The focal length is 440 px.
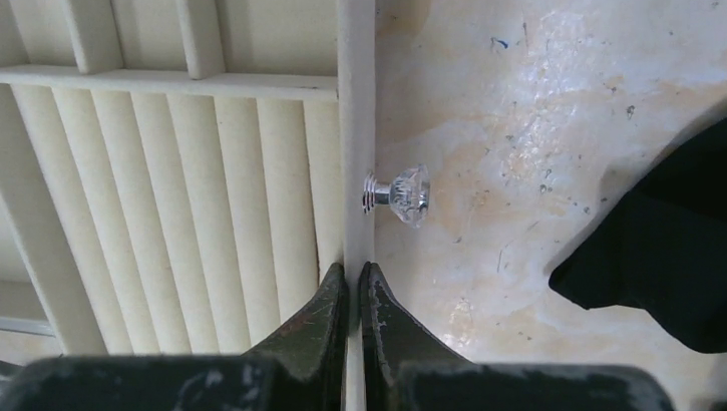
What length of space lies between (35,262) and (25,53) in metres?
0.08

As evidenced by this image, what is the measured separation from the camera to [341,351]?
77 mm

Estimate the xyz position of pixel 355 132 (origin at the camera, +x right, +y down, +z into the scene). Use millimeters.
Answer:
(-2, -19, 117)

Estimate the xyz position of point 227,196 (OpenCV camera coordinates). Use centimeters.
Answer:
(-5.2, -0.3, 16.5)

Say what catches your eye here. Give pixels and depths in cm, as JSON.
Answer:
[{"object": "ridged tray", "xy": [195, 170], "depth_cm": 16.2}]

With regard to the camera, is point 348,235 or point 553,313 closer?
point 348,235

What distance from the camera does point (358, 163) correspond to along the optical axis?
0.399 ft

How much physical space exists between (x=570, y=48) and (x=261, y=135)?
0.368ft

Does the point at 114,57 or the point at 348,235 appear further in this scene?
the point at 114,57

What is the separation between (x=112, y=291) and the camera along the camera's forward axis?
0.20 metres

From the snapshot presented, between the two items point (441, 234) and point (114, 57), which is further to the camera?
point (441, 234)

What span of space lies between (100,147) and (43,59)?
41mm

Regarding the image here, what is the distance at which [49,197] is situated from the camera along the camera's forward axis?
181 mm

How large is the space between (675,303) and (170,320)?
206mm

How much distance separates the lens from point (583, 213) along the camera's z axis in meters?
0.18

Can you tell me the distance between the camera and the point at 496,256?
0.644 feet

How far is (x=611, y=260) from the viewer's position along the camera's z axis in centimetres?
17.3

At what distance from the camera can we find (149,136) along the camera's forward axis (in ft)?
0.53
